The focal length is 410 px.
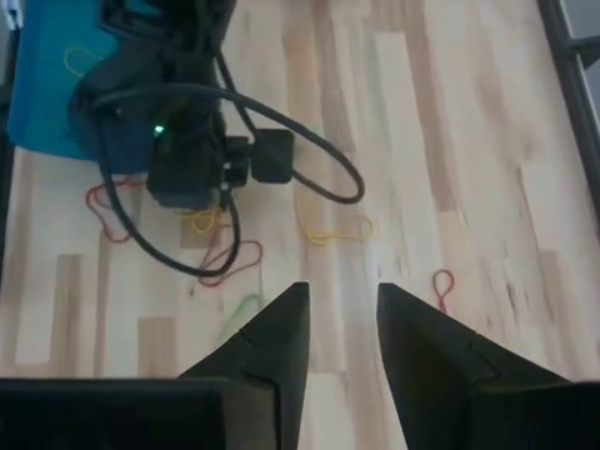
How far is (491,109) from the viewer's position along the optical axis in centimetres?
55.8

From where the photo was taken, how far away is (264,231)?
0.477m

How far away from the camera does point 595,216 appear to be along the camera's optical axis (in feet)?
1.737

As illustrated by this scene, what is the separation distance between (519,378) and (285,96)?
0.510 metres

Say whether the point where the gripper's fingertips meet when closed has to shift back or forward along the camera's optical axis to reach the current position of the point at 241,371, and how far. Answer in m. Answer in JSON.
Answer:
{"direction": "back", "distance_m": 0.049}

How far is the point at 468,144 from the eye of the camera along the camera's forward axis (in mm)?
539

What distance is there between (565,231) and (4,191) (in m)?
0.684

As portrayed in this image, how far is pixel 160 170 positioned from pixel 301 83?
0.272 metres

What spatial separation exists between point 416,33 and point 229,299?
45.5cm

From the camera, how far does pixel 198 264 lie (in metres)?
0.458

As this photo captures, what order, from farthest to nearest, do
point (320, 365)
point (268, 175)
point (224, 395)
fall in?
point (320, 365) → point (268, 175) → point (224, 395)

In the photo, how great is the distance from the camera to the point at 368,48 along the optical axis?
56.3 cm

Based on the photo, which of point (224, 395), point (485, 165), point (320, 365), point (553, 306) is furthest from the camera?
point (485, 165)

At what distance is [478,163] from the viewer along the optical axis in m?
0.533

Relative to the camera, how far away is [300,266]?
47.0 cm

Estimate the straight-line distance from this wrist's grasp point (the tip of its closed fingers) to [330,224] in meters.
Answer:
0.380

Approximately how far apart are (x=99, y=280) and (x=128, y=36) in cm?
26.8

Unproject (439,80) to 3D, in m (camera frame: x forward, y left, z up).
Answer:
(0.562, -0.195, 0.202)

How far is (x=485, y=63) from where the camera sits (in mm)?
579

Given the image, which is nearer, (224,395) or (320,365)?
(224,395)

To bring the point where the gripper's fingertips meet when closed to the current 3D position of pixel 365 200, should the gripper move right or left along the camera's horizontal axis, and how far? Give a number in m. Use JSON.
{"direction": "right", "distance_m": 0.069}

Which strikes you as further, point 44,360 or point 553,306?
point 553,306

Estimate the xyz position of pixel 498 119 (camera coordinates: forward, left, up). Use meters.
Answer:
(0.555, -0.275, 0.147)

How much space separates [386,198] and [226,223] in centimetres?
19.9

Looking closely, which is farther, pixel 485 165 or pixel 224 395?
pixel 485 165

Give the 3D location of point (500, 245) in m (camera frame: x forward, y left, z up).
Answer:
(0.504, -0.253, -0.026)

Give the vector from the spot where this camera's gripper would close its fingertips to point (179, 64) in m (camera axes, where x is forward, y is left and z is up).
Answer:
(0.179, 0.098, 0.133)
